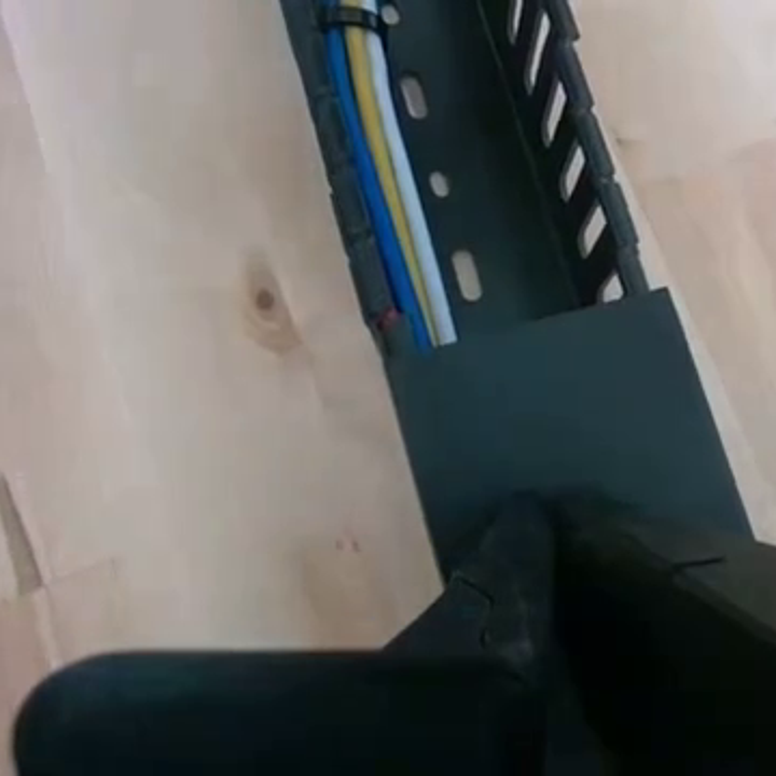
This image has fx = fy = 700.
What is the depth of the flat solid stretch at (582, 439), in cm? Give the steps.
Real span ≈ 4.8 cm
Endpoints: (414, 479), (708, 411)
Span in pixels = √((708 - 414)² + (479 - 411)²) = 302 px
Depth = focal length · real span / span in pixels = 700 · 4.8 / 302 = 11.1 cm
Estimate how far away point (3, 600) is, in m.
0.152
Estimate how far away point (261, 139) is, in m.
0.175
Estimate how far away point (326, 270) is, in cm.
16.9
